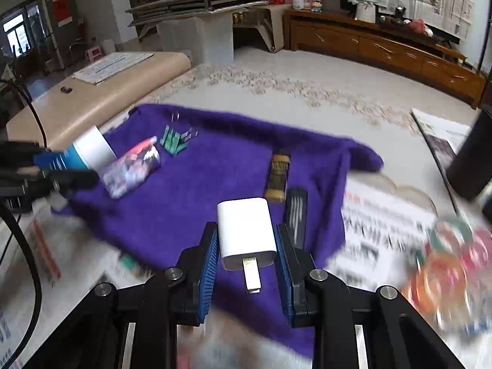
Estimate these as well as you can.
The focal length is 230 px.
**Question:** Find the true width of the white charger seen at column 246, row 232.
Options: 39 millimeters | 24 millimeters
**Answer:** 24 millimeters

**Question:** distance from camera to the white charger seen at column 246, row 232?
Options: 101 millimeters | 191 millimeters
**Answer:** 101 millimeters

